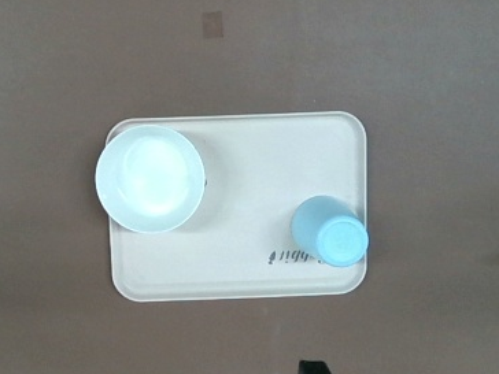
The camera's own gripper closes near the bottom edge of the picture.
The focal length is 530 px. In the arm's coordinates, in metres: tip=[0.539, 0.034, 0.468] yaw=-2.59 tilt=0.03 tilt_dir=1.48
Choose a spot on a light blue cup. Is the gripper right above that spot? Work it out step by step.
Light blue cup: at (329, 233)
Spot straight below the gripper: (175, 181)
Error right in the picture ≈ 0.161 m
Error up in the picture ≈ -0.049 m
Picture right, in the arm's axes = (cos(yaw), sin(yaw)) = (cos(-2.59), sin(-2.59)) = (-0.852, -0.524)
Picture up, in the arm's axes = (-sin(yaw), cos(yaw)) = (0.524, -0.852)
Move = error right × picture right + error up × picture up = 0.161 × (-0.852, -0.524) + (-0.049) × (0.524, -0.852) = (-0.163, -0.043) m
Goal = tip + move = (0.539, 0.034) + (-0.163, -0.043) = (0.376, -0.009) m
Distance to move = √((-0.163)² + (-0.043)²) = 0.169 m
Lined up (within 0.02 m)? 0.169 ≥ 0.02, so no
